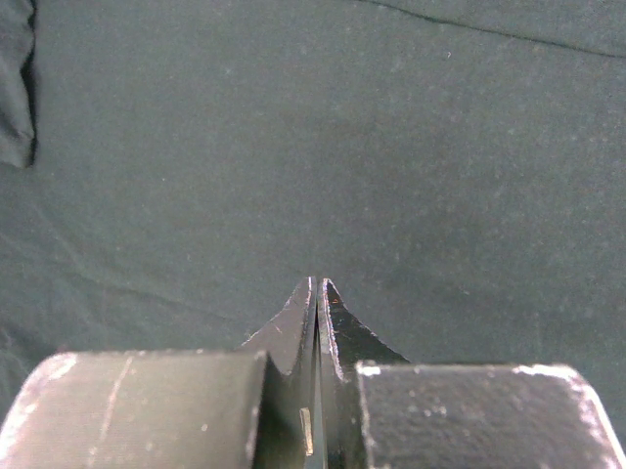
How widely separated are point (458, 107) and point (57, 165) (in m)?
0.276

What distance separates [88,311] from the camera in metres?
0.297

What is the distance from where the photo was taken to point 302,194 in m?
0.221

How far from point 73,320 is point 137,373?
330mm

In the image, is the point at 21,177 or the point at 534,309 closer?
the point at 534,309

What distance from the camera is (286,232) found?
0.229 metres

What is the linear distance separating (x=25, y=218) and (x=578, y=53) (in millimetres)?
375

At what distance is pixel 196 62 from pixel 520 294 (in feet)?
0.732

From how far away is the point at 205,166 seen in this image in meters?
0.238

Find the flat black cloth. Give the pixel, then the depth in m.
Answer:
(292, 147), 0.218 m

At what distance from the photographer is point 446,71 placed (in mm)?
186

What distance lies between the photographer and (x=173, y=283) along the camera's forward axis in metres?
0.264

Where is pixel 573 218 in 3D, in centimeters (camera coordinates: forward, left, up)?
(18.0, -11.9, 1.1)

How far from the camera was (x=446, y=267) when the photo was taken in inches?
7.98

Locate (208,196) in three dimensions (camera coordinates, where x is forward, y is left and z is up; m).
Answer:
(0.242, 0.070, 0.028)

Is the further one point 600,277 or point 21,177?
point 21,177

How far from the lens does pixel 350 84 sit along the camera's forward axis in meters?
0.201

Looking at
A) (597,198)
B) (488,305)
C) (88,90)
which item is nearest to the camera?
(597,198)
